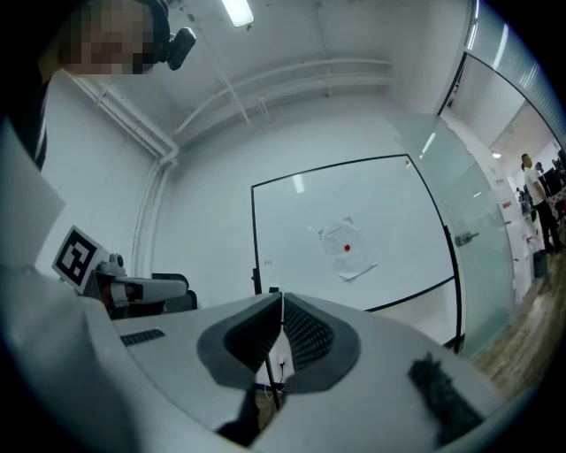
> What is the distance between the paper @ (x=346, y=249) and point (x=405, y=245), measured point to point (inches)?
14in
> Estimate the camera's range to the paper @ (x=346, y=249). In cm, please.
65cm
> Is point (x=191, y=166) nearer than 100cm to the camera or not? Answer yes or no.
no
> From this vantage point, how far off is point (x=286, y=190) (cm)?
85cm
